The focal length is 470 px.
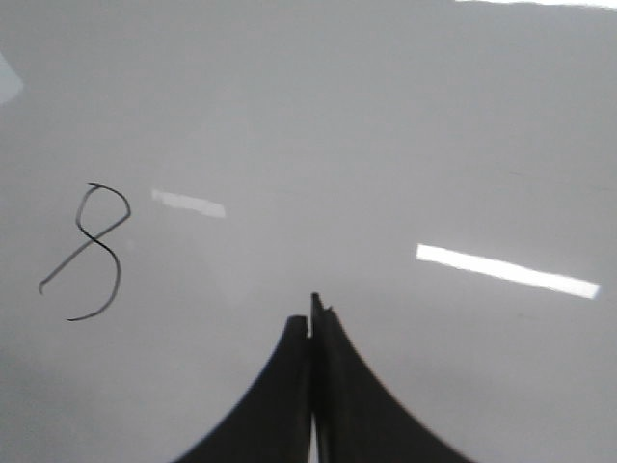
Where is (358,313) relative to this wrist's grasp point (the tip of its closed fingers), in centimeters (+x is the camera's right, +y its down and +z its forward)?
(3.7, 3.8, 24.3)

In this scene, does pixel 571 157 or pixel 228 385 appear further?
pixel 228 385

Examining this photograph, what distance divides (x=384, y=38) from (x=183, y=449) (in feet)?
1.205

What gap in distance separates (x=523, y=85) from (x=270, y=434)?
348 mm

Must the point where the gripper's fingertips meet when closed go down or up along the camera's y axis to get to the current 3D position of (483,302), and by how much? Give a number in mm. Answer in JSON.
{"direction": "down", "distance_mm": 26}

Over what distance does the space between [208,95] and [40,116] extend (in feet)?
0.611

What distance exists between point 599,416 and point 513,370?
0.056m

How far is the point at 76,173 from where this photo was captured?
0.456m

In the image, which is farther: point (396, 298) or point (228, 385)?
point (228, 385)

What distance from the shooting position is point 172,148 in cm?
42.9

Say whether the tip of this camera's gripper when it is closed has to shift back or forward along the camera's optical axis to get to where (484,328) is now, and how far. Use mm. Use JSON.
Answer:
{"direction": "forward", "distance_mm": 216}

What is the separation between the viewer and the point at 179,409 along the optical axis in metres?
0.391

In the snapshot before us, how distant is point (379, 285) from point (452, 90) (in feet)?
0.518

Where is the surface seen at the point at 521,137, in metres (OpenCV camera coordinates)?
(0.155, -0.060, 0.343)

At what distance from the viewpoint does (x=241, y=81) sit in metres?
0.416

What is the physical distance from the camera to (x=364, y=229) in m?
0.367

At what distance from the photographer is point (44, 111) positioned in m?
0.477

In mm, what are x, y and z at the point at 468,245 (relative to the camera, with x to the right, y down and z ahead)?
(117, 18, 343)

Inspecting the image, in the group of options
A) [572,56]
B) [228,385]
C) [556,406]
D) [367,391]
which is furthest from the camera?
[228,385]

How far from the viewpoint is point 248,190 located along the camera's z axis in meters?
0.401

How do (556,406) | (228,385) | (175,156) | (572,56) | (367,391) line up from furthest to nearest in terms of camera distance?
(175,156) > (228,385) > (572,56) > (556,406) > (367,391)

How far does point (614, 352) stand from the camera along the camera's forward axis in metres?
0.309

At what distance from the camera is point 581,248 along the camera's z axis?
0.322 metres

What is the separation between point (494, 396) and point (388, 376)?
0.072 metres

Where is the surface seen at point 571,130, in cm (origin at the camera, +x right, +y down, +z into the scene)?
(18.5, -6.3, 33.4)

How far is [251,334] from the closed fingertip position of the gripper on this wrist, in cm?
27.6

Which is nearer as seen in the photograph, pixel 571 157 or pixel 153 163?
pixel 571 157
